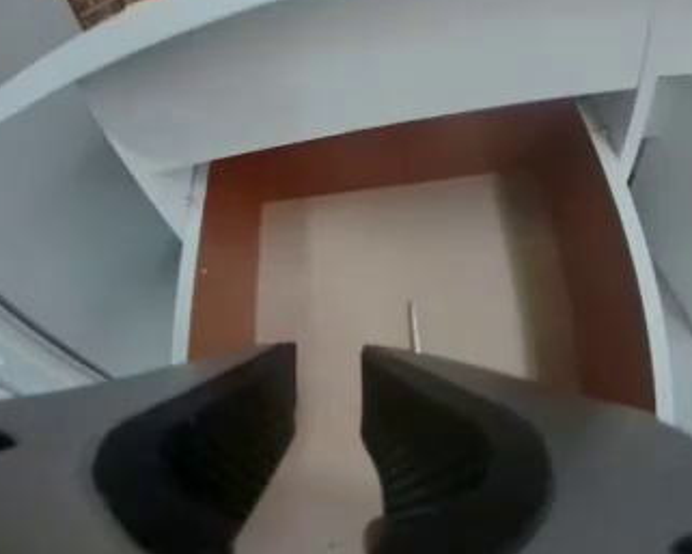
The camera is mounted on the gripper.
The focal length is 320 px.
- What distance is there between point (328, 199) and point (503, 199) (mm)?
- About 164 millimetres.
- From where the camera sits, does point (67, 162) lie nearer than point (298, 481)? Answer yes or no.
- No.
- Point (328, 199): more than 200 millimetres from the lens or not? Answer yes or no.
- Yes.
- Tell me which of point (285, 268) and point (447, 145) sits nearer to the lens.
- Point (447, 145).
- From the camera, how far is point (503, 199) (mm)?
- About 270 millimetres.
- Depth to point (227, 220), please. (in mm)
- About 259 millimetres.
